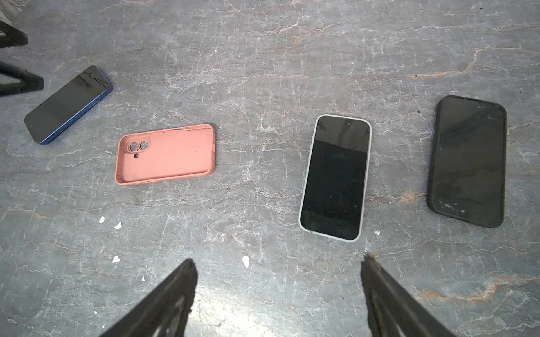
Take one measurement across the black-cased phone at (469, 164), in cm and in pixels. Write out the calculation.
Actual size: about 15.0 cm
Edges: (463, 220), (477, 99)
Size in the image = sqrt((477 - 463)^2 + (220 - 99)^2) = 122 px
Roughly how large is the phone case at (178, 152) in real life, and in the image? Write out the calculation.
Actual size: about 15.6 cm
Edges: (117, 160), (215, 148)
Size in the image = sqrt((215 - 117)^2 + (160 - 148)^2) = 99 px
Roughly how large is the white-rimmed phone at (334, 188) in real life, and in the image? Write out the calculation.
Actual size: about 14.9 cm
Edges: (327, 236), (346, 117)
Size in the image = sqrt((346 - 327)^2 + (236 - 117)^2) = 121 px
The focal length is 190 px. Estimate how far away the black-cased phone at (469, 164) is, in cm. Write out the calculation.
Distance = focal length * actual size / size in the image = 190 * 15.0 / 122 = 23.4 cm
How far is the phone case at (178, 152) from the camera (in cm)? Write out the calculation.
Distance = focal length * actual size / size in the image = 190 * 15.6 / 99 = 29.9 cm
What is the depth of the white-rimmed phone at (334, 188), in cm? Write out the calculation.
Distance = focal length * actual size / size in the image = 190 * 14.9 / 121 = 23.4 cm
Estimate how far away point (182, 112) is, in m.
0.31
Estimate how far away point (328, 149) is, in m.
0.26
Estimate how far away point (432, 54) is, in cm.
28.8
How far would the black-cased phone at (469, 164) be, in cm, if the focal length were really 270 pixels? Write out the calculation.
Distance = focal length * actual size / size in the image = 270 * 15.0 / 122 = 33.2 cm
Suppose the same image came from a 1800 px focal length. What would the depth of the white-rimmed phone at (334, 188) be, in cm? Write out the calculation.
Distance = focal length * actual size / size in the image = 1800 * 14.9 / 121 = 221.7 cm
